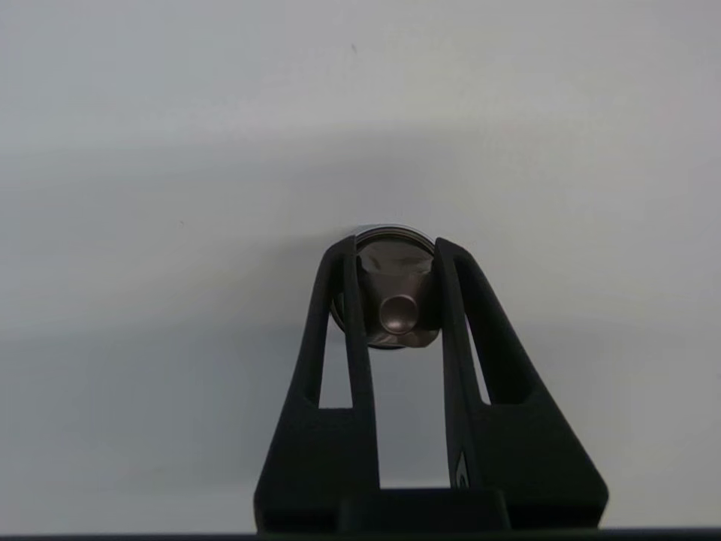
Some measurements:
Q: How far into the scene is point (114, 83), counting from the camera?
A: 0.134 m.
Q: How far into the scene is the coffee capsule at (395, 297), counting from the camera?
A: 0.111 m.
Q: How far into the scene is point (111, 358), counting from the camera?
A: 0.148 m.
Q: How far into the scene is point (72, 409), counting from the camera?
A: 0.151 m.
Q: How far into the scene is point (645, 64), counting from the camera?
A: 0.134 m.
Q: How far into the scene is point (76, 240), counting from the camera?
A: 0.142 m.
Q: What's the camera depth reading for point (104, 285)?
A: 0.144 m.
